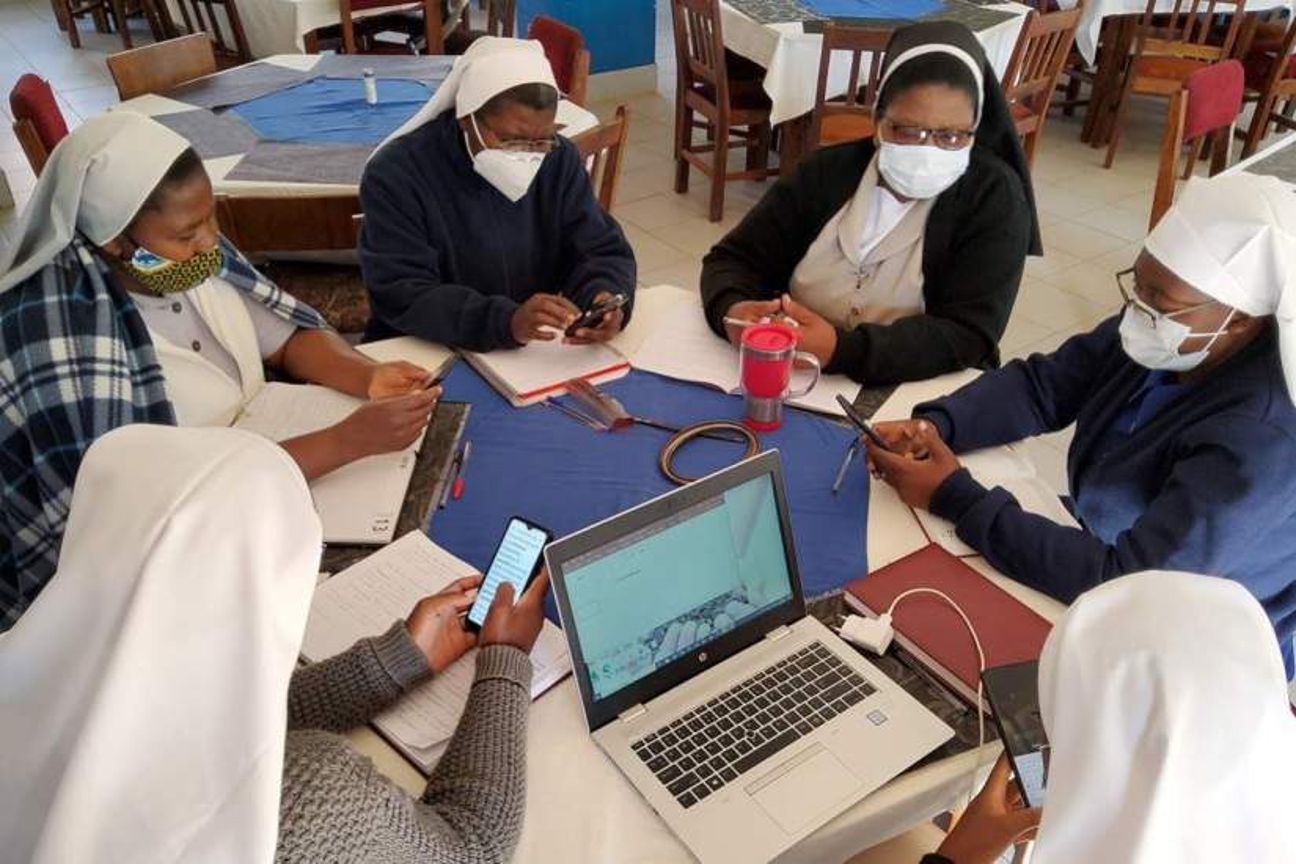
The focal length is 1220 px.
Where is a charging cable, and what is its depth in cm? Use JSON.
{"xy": [886, 633], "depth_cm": 149.5}
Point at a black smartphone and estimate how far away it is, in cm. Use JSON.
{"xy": [1020, 724], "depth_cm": 135.1}
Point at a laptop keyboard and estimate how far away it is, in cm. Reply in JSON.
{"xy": [750, 721], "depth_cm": 141.1}
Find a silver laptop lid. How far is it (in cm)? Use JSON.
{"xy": [677, 586], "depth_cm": 143.0}
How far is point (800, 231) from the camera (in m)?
2.267
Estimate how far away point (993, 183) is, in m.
2.076
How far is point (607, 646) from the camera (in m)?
1.386
